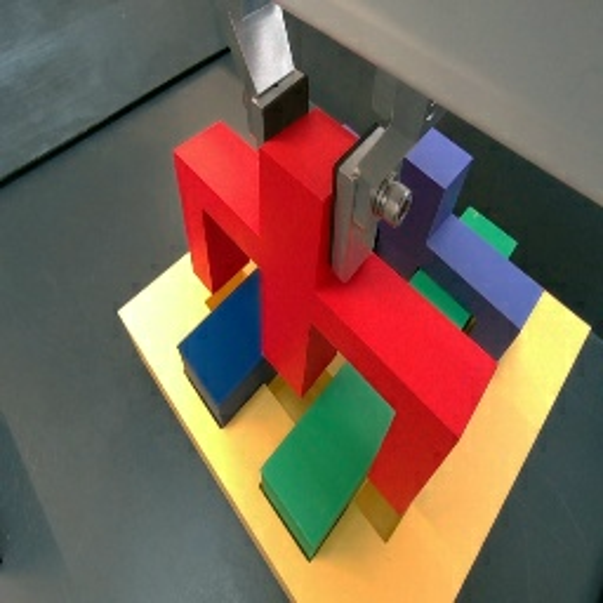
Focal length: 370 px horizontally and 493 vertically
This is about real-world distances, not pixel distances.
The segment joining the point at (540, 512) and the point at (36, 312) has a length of 40.6 cm.
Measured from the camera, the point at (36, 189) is 37.3 cm away.
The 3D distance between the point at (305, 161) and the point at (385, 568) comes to 15.6 cm.
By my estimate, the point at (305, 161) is 12.4 cm from the camera.
